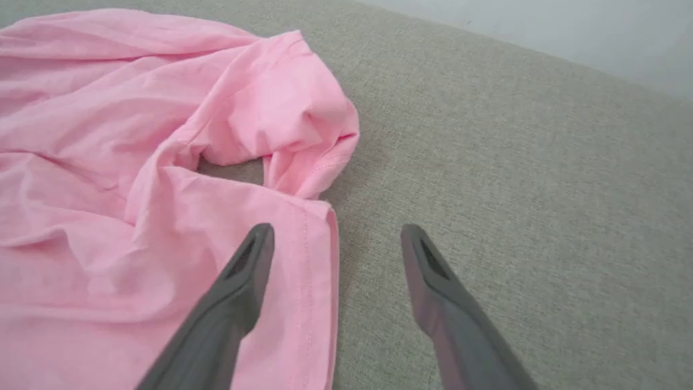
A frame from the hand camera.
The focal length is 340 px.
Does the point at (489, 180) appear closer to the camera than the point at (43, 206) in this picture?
No
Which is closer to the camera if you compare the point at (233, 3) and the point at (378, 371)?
The point at (378, 371)
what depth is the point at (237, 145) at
Roughly 18.6cm
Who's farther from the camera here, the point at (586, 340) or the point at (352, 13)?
The point at (352, 13)
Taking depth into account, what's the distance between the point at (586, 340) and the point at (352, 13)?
Roughly 30.5cm
